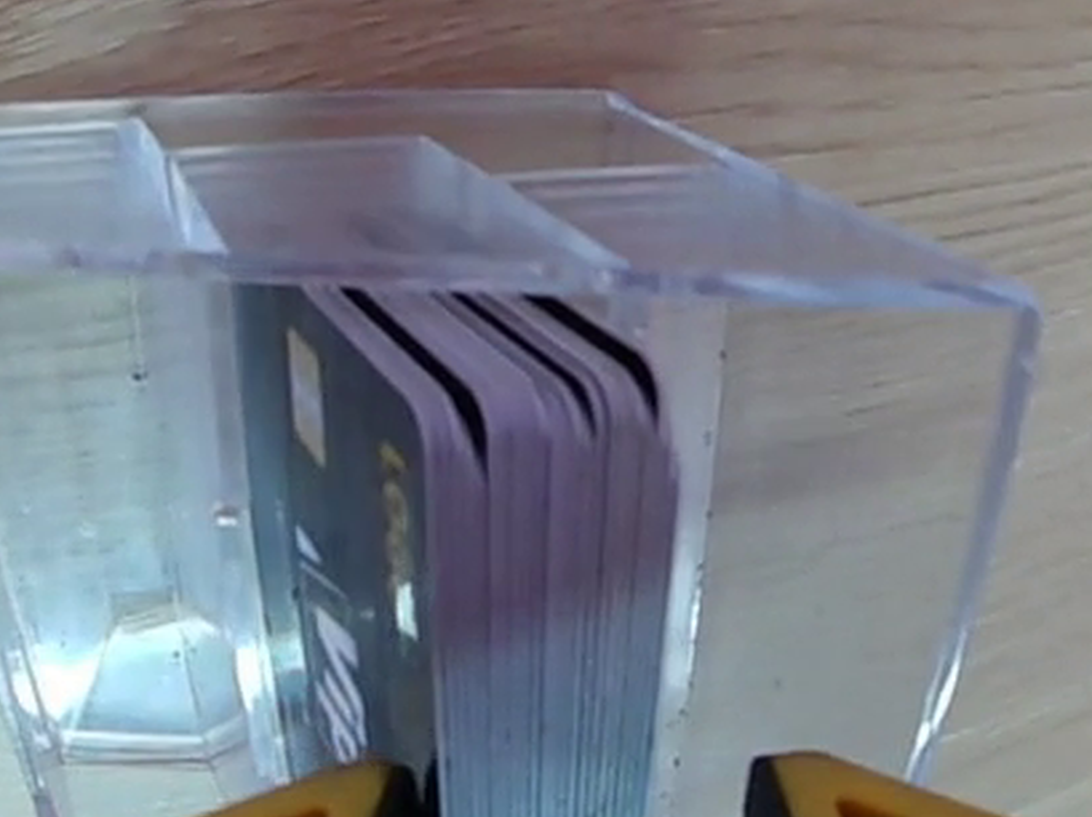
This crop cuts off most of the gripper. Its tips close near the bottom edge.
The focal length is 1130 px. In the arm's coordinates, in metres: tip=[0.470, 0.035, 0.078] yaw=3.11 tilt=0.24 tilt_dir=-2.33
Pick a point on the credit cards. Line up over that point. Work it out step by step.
Credit cards: at (532, 586)
Going straight down, the gripper lands at: (594, 807)
Error right in the image ≈ -0.006 m
Error up in the image ≈ 0.028 m
Image right, in the arm's axes = (cos(yaw), sin(yaw)) = (cos(3.11), sin(3.11)) = (-1.000, 0.032)
Image up, in the arm's axes = (-sin(yaw), cos(yaw)) = (-0.032, -1.000)
Move = error right × image right + error up × image up = -0.006 × (-1.000, 0.032) + 0.028 × (-0.032, -1.000) = (0.005, -0.028) m
Target = tip + move = (0.470, 0.035) + (0.005, -0.028) = (0.475, 0.007) m
Distance to move = √(0.005² + (-0.028)²) = 0.028 m
Lined up before moving (within 0.02 m)? 0.028 ≥ 0.02, so no
